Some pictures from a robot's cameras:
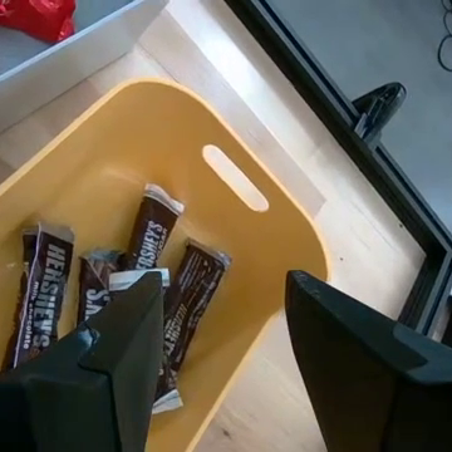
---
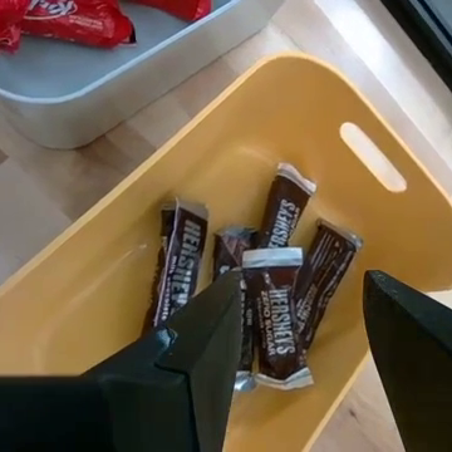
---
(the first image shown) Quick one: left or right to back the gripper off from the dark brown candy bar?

Right

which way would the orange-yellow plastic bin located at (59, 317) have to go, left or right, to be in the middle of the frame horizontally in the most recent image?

Right

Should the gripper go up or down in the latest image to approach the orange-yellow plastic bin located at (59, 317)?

Down

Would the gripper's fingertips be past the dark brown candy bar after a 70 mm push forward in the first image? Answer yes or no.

No

